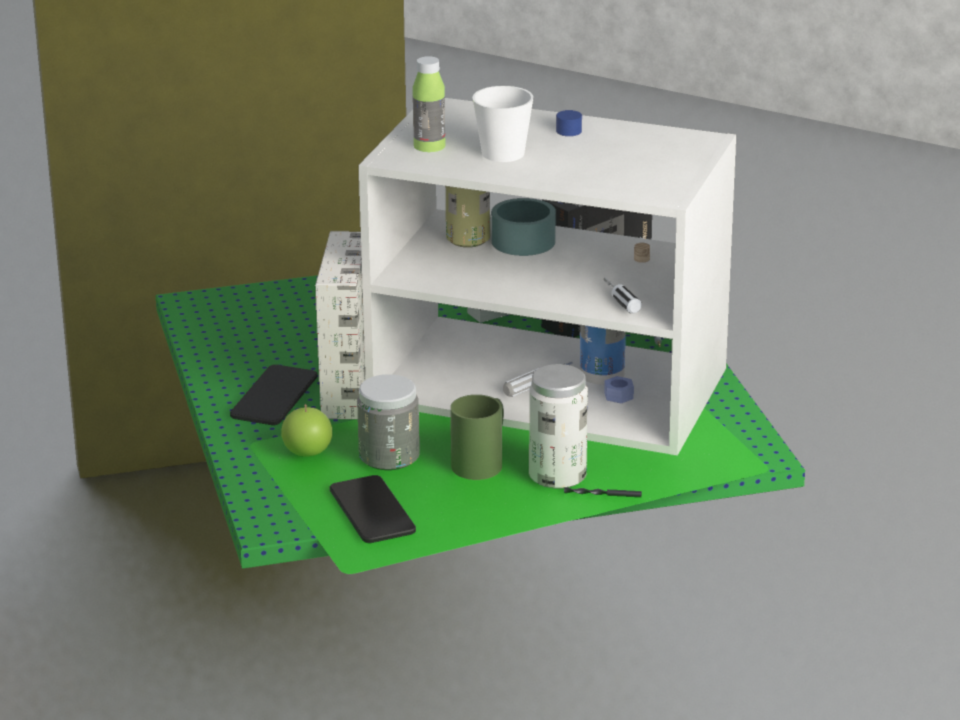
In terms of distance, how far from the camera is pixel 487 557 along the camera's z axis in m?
4.685

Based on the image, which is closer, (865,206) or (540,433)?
(540,433)

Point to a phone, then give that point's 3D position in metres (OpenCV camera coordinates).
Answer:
(372, 509), at (-0.141, 0.196, 3.328)

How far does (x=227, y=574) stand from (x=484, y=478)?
133.7cm

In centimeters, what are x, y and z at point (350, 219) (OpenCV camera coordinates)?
(-24.7, -26.8, 483.2)

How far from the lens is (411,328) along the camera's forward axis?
3698 mm

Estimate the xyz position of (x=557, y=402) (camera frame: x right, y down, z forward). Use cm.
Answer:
(10.1, 5.6, 331.9)

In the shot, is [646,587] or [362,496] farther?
[646,587]

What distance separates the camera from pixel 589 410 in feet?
11.648

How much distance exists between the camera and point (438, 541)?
3.273 metres

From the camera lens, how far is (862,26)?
6.322 m

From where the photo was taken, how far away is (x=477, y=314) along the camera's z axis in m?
3.814

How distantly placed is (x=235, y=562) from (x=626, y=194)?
1.599 meters

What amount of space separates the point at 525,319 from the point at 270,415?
0.473 m

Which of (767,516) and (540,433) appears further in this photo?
(767,516)

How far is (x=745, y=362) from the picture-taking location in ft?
17.543

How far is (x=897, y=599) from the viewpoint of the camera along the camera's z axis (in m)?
4.552

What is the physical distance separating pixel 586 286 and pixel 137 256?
1.488 m
